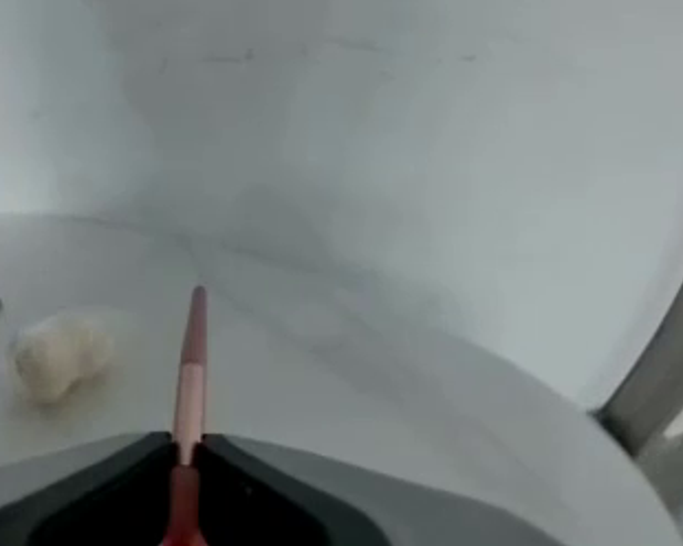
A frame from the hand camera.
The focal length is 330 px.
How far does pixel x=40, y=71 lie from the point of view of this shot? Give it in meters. That's 0.217 meters.
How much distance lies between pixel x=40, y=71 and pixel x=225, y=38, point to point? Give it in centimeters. Roughly 20.6 centimeters in a straight line.
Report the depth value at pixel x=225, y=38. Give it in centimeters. Maybe 26.0 centimeters.
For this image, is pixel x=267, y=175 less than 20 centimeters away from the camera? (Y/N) N
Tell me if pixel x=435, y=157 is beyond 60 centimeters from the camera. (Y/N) N
